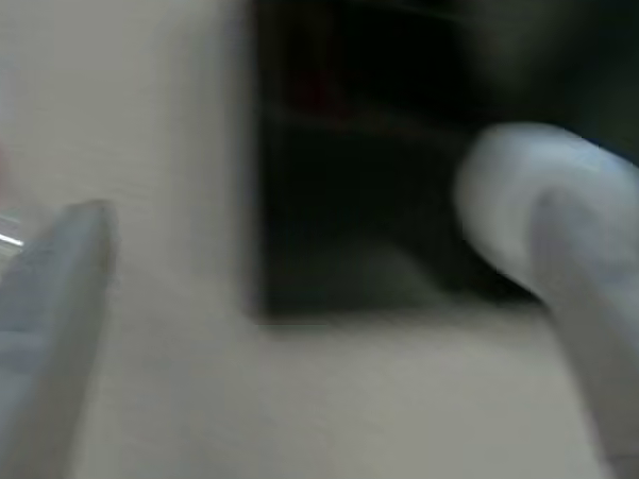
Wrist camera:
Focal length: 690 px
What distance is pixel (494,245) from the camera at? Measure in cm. From the viewpoint of this photo, pixel (494,245) is 37.9 centimetres away.
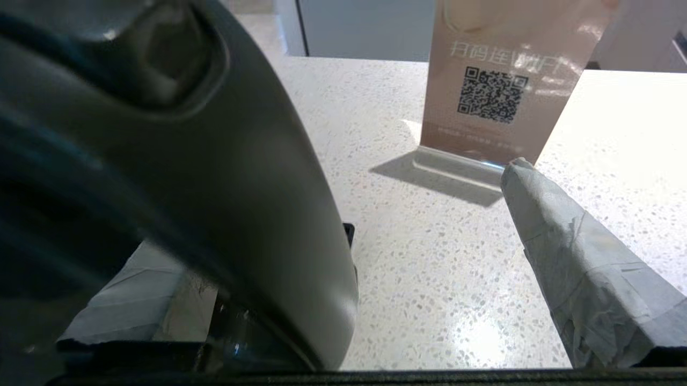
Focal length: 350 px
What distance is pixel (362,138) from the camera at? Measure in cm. From the viewpoint of this photo, pixel (362,138) is 31.7 centimetres away.
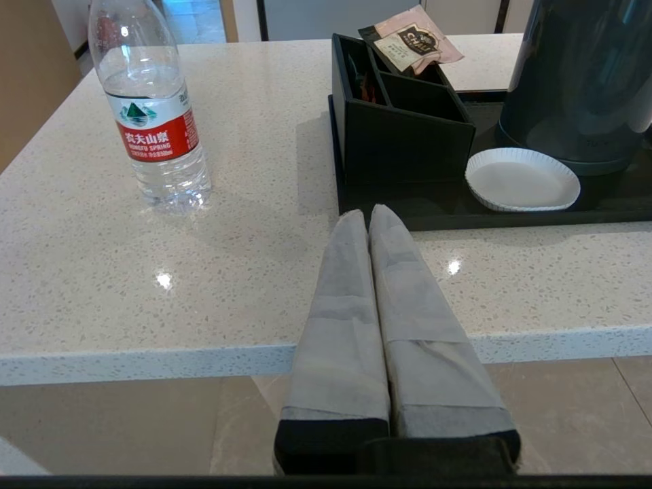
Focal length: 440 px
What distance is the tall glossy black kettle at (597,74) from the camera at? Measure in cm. From the viewpoint of this photo, the tall glossy black kettle at (597,74) is 38.3 centimetres away.
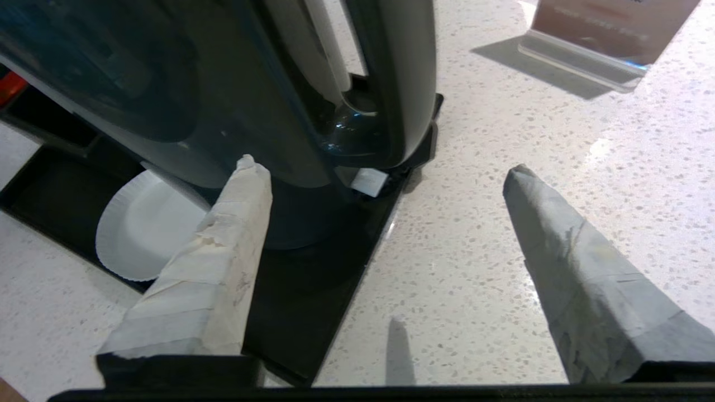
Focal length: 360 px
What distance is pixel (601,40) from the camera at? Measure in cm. From the viewpoint of this photo, pixel (601,40) is 27.1 centimetres away.
